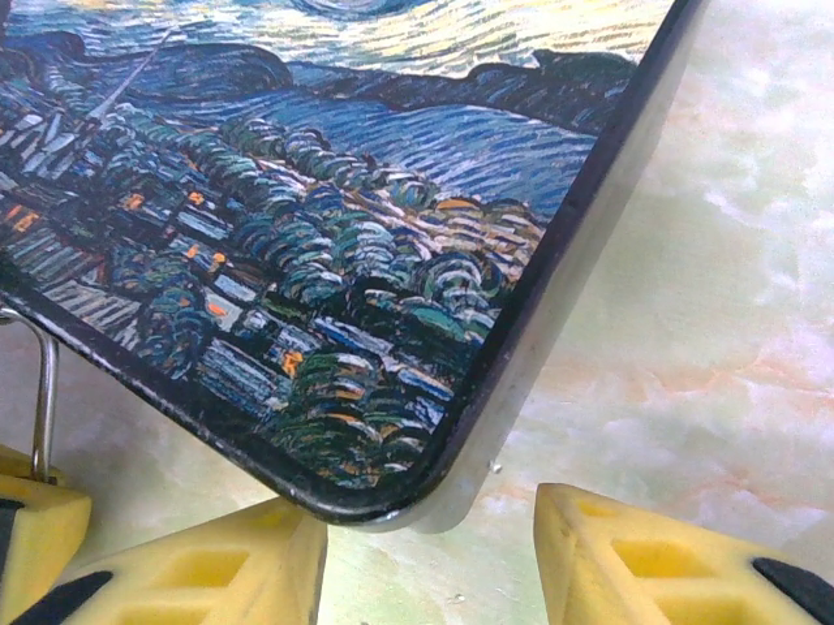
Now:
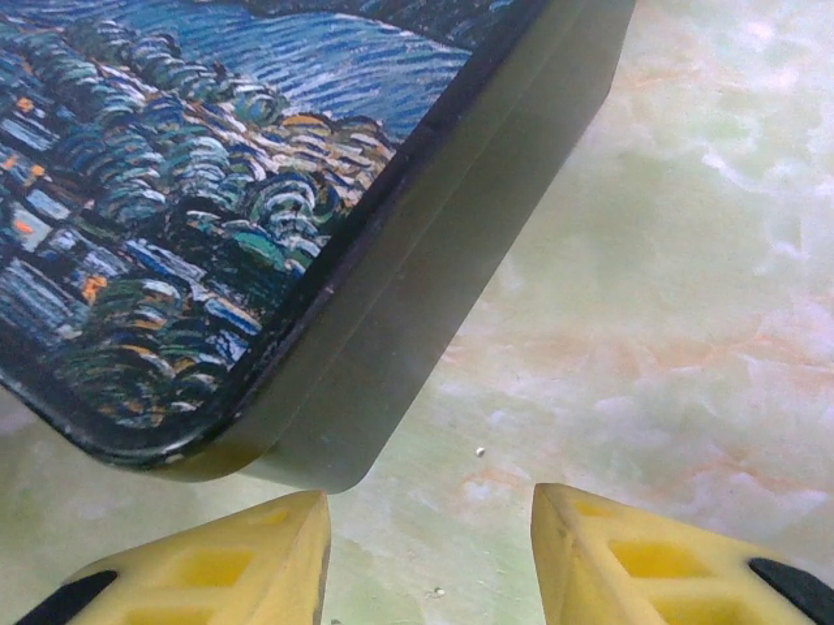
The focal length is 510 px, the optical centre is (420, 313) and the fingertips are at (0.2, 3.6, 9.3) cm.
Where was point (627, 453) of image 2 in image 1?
[635, 471]
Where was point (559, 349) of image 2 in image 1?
[570, 374]
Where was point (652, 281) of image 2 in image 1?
[657, 312]
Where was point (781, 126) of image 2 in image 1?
[779, 165]
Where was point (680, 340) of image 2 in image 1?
[684, 366]
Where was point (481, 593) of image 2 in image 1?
[499, 599]
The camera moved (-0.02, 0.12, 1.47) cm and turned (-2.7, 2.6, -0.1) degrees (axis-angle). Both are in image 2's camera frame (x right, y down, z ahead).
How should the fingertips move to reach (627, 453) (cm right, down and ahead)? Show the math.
Same point in image 1: (635, 471)
Lens distortion: small
With the camera's turn undone = (635, 471) rotated by (2.7, -2.6, 0.1) degrees = (605, 443)
Shift in x = 605 - 627 = -22 px
Pixels from centre = 605 - 420 = 185 px
Depth = (focal length × move right - pixels from centre × move ahead) / shift = (510 × (-0.02) - 185 × 1.47) / (-22) = (-10.2 - 271.95) / (-22) = -282.15 / (-22) = 12.8 cm
Right of the camera = (x - centre x) × depth / focal length = (627 - 420) × 12.8 / 510 = 5.2 cm
Down from the camera = (y - centre y) × depth / focal length = (453 - 313) × 12.8 / 510 = 3.5 cm
Offset = (right, down, depth) - fingertips = (5.2, 3.5, 12.8) - (0.2, 3.6, 9.3) = (5.0, -0.1, 3.5) cm
If I closed now, would that point be between the fingertips? no
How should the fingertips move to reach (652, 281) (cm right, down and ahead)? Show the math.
Same point in image 1: (657, 312)
Lens distortion: small
With the camera's turn undone = (657, 312) rotated by (2.7, -2.6, 0.1) degrees = (630, 289)
Shift in x = 630 - 652 = -22 px
Pixels from centre = 630 - 420 = 210 px
Depth = (focal length × move right - pixels from centre × move ahead) / shift = (510 × (-0.02) - 210 × 1.47) / (-22) = (-10.2 - 308.7) / (-22) = -318.9 / (-22) = 14.5 cm
Right of the camera = (x - centre x) × depth / focal length = (652 - 420) × 14.5 / 510 = 6.6 cm
Down from the camera = (y - centre y) × depth / focal length = (281 - 313) × 14.5 / 510 = -0.9 cm
Offset = (right, down, depth) - fingertips = (6.6, -0.9, 14.5) - (0.2, 3.6, 9.3) = (6.4, -4.5, 5.2) cm
If I closed now, would that point be between the fingertips? no
